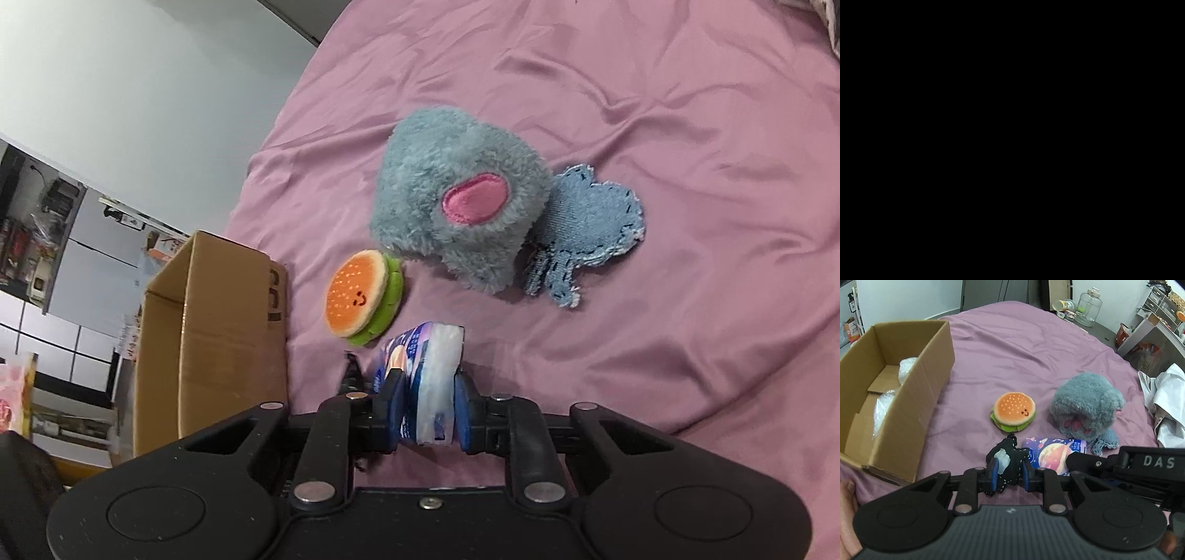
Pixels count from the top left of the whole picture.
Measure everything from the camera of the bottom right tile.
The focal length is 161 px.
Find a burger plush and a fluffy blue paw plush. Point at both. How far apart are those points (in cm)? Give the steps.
Burger plush: at (1013, 411), depth ≈ 19.1 cm
Fluffy blue paw plush: at (1085, 407), depth ≈ 16.2 cm
Offset across the image ≈ 7.9 cm
Depth offset = 19.1 - 16.2 = 2.9 cm
Distance = √(offset across the image² + depth offset²) = √(7.9² + 2.9²) = 8.4 cm
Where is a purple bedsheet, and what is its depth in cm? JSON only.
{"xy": [1012, 344], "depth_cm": 29.4}
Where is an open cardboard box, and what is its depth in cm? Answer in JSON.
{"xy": [905, 391], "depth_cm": 11.2}
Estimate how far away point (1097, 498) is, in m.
0.061
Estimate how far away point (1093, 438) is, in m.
0.182
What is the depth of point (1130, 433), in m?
0.233
